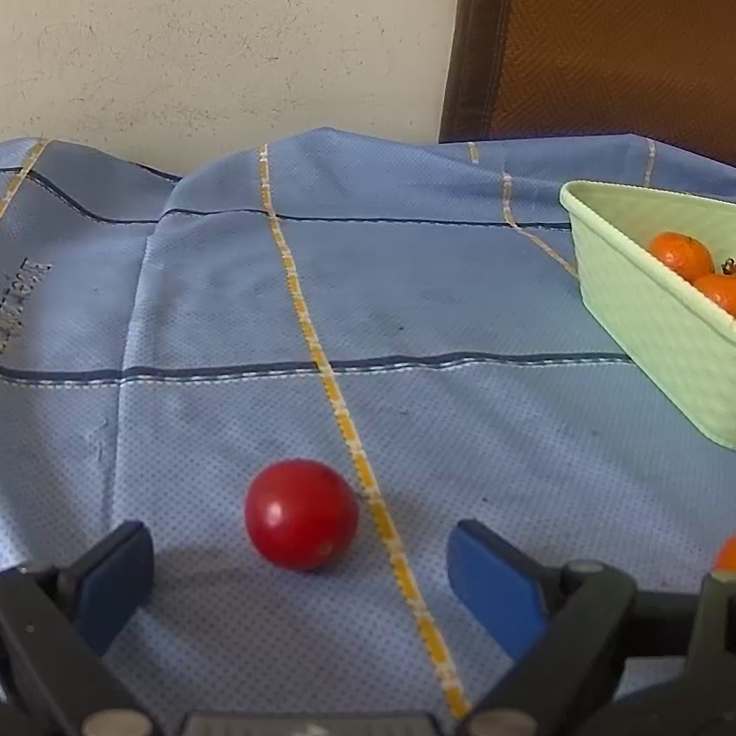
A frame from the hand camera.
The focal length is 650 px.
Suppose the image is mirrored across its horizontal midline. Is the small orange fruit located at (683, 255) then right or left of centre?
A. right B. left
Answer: A
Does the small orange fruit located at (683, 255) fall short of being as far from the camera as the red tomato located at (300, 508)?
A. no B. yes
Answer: A
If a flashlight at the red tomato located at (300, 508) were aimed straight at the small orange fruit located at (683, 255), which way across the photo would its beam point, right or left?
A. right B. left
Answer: A
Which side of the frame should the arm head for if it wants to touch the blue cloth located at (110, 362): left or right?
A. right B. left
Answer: B
